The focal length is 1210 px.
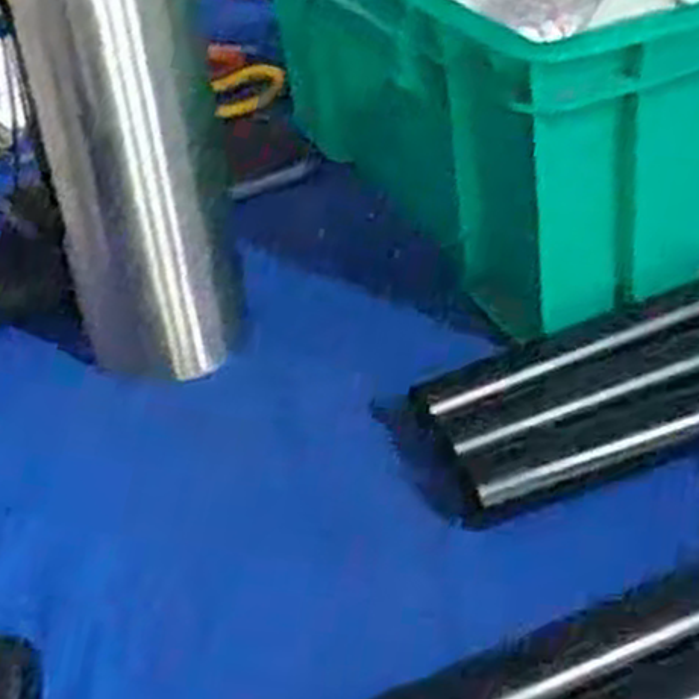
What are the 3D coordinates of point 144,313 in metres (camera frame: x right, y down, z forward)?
(-0.087, -0.016, 0.528)

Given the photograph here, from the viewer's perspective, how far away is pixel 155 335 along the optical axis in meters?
0.531

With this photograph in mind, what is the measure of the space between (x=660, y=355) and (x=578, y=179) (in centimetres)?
7.8

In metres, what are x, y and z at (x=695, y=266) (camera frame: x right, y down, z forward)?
(0.155, -0.037, 0.530)

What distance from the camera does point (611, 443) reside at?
0.444 m

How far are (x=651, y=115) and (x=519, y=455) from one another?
0.477 ft

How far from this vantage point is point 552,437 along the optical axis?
17.93 inches

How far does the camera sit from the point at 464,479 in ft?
1.467

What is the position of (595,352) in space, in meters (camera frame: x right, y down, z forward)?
(0.100, 0.001, 0.486)

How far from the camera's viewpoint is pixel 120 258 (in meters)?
0.518

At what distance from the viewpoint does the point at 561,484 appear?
1.450 ft

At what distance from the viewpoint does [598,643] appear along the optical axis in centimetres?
37.6

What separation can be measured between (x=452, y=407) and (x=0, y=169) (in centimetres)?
35.7

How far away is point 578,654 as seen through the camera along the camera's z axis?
37.2 cm

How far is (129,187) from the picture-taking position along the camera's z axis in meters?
0.503
